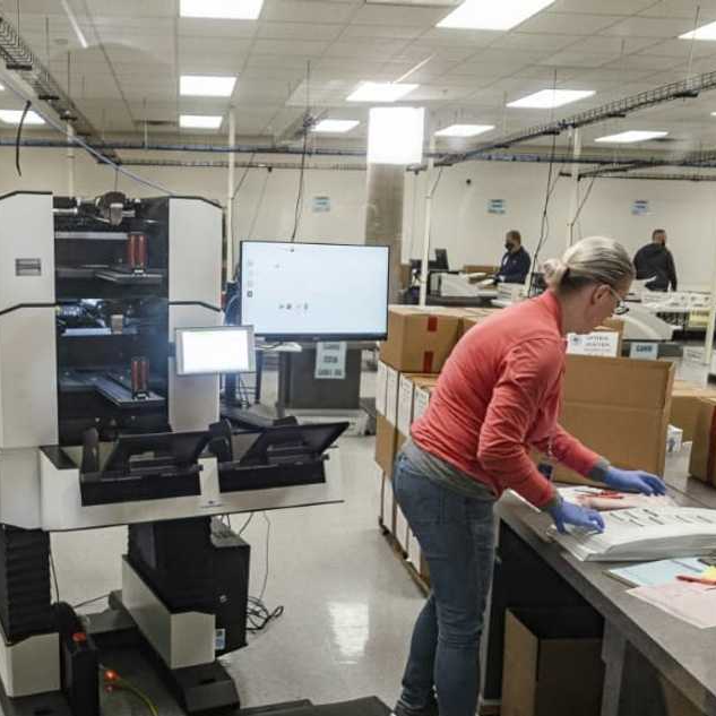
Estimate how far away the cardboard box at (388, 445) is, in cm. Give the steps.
Endpoints: (385, 416), (383, 474)
True size ≈ 25.5 cm
Apparent size = √((385 − 383)² + (474 − 416)²) = 58 px
Focal length ≈ 810 px
Distance from the camera = focal length × true size / apparent size = 810 × 25.5 / 58 = 356.1 cm
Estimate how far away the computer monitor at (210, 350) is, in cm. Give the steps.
Endpoints: (175, 352), (255, 349)
True size ≈ 22.4 cm
Apparent size = √((255 − 175)² + (352 − 349)²) = 80 px
Distance from the camera = focal length × true size / apparent size = 810 × 22.4 / 80 = 226.8 cm
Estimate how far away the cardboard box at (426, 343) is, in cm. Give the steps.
Endpoints: (387, 331), (463, 331)
True size ≈ 31.2 cm
Apparent size = 463 − 387 = 76 px
Distance from the camera = focal length × true size / apparent size = 810 × 31.2 / 76 = 332.5 cm
